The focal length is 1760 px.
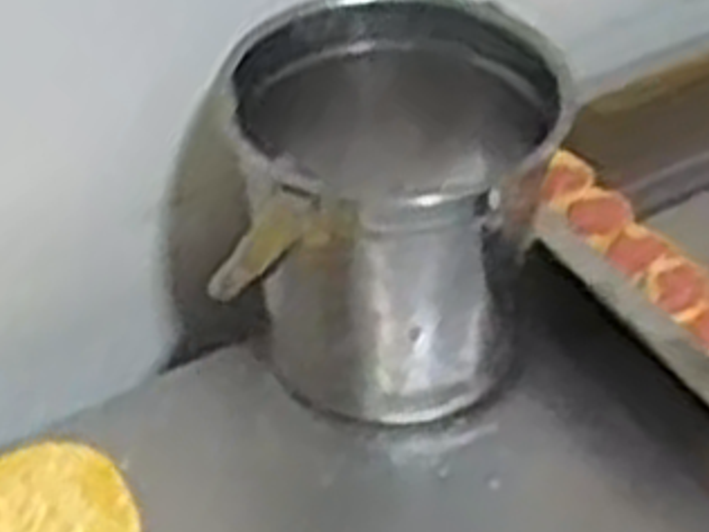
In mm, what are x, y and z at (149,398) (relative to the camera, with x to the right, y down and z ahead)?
(-88, 57, 754)

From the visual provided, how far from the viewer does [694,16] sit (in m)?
0.86

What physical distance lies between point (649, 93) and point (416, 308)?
0.816ft

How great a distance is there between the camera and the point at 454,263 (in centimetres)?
68.0

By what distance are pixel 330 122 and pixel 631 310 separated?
5.59 inches

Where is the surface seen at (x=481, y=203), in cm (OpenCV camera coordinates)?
(4.8, -2.4, 68.0)

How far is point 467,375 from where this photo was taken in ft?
2.31

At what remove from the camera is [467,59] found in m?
0.71

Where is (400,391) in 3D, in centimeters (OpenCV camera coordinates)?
(1.8, 5.1, 72.4)

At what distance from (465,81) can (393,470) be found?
15.8 centimetres

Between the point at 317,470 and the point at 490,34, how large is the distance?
0.620ft

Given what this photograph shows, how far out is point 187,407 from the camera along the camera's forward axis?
29.43 inches

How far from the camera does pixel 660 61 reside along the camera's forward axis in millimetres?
877

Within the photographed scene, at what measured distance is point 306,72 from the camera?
720mm

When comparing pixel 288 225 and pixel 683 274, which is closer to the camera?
pixel 288 225

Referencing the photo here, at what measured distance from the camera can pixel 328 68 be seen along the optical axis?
0.72m

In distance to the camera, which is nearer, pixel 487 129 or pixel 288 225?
pixel 288 225

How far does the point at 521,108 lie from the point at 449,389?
0.12 meters

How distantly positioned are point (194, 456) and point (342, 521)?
68 millimetres

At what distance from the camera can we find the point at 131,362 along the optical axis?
808 millimetres
